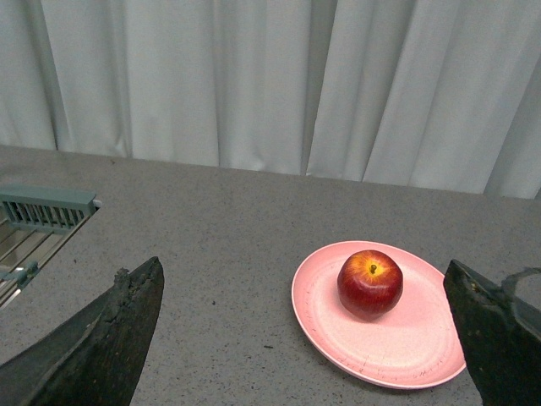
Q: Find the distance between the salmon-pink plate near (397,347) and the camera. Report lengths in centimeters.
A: 39.9cm
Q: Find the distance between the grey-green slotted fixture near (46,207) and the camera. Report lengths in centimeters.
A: 64.5cm
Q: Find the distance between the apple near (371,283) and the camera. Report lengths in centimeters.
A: 39.4cm
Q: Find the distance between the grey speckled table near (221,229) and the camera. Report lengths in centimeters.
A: 58.0cm
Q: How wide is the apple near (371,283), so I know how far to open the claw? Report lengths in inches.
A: 2.9in
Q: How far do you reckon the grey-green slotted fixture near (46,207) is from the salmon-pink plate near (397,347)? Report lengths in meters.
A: 0.654m
